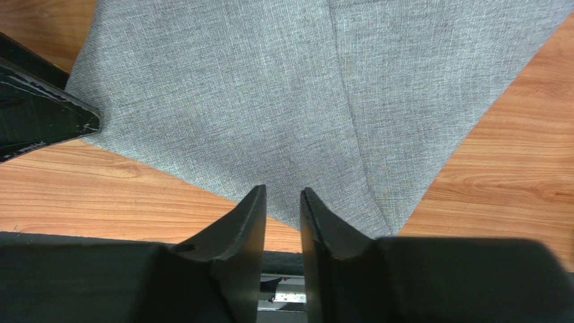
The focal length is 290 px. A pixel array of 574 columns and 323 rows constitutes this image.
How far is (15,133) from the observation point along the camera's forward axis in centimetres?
12.1

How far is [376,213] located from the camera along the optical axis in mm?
184

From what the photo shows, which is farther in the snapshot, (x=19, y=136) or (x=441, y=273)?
(x=19, y=136)

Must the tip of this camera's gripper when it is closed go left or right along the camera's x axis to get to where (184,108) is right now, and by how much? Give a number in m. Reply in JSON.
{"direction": "left", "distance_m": 0.055}

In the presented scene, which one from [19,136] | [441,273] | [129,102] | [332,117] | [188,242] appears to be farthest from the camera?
[332,117]

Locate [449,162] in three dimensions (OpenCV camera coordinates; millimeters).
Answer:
(119, 1, 206)

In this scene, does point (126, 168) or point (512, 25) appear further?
point (126, 168)

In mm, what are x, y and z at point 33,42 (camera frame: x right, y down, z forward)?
(-140, -66, 161)

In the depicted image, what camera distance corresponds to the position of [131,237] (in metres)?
0.210

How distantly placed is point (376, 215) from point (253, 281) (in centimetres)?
10.3

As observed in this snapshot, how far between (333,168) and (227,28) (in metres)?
0.102

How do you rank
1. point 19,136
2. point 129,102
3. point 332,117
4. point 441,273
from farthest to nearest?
1. point 332,117
2. point 129,102
3. point 19,136
4. point 441,273

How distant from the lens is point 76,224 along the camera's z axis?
203 millimetres

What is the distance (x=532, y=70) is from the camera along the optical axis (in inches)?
7.30

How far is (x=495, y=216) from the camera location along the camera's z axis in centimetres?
22.6

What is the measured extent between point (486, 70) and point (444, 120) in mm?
37

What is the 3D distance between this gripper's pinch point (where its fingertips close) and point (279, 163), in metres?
0.031

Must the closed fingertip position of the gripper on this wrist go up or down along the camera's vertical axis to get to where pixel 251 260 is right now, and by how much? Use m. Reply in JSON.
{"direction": "down", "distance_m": 0.019}

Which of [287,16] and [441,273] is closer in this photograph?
[441,273]

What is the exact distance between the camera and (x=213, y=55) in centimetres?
15.9

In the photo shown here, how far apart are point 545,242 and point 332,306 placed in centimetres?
27.4

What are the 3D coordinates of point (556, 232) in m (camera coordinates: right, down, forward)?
(0.224, 0.059, 0.235)

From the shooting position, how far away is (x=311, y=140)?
0.588 feet

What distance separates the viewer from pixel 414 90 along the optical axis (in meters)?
0.180

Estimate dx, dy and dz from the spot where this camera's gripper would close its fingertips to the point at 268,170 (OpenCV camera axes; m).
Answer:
(-0.009, -0.011, 0.026)

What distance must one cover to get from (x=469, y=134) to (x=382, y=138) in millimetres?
69

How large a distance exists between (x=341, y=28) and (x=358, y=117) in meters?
0.053
